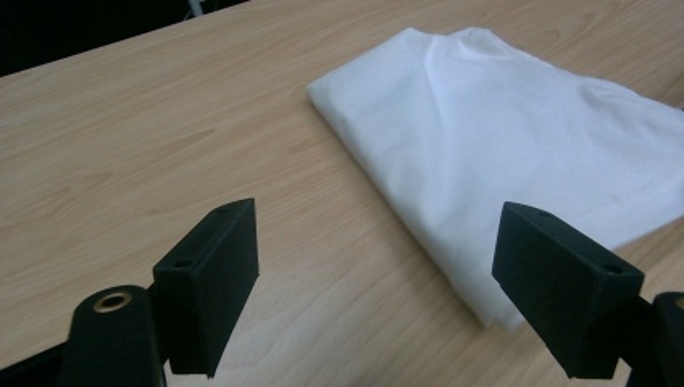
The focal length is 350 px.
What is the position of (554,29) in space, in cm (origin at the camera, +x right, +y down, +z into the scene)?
(18.6, -14.4, 30.4)

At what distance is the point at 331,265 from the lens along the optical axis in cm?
17.4

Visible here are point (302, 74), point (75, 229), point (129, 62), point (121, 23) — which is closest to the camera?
point (75, 229)

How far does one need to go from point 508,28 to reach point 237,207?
1.050 feet

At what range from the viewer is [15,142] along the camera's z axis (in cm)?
25.7

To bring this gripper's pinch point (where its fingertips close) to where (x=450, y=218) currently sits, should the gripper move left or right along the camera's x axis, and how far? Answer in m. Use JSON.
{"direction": "right", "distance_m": 0.039}

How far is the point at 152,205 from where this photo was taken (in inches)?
8.19

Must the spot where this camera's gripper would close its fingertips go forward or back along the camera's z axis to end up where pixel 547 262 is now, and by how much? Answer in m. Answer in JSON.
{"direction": "back", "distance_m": 0.035}

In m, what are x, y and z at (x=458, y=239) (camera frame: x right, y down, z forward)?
(0.049, 0.019, 0.147)

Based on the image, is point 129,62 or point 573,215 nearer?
point 573,215

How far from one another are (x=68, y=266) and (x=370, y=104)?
0.19 m

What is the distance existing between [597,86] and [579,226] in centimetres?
10.6

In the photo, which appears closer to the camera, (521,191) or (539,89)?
(521,191)

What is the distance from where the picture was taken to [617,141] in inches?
7.09

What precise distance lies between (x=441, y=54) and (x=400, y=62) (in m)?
0.04

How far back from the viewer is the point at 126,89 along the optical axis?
293 mm

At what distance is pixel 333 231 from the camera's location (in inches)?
7.36

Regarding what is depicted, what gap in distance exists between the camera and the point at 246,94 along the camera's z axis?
0.27 m

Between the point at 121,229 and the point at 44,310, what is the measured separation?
0.05 m

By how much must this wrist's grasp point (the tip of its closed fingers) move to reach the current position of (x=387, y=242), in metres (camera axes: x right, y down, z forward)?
(0.014, 0.017, 0.067)

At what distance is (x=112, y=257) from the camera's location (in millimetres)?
187

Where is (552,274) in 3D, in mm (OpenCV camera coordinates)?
(47, 18, 77)

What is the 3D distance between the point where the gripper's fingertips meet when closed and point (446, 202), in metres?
0.06

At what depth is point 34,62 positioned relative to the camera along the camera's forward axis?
109.0 cm

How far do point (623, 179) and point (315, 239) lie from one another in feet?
0.51

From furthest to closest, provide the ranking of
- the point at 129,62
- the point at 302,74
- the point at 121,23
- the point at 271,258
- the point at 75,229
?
the point at 121,23, the point at 129,62, the point at 302,74, the point at 75,229, the point at 271,258

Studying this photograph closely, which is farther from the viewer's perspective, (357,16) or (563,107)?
(357,16)
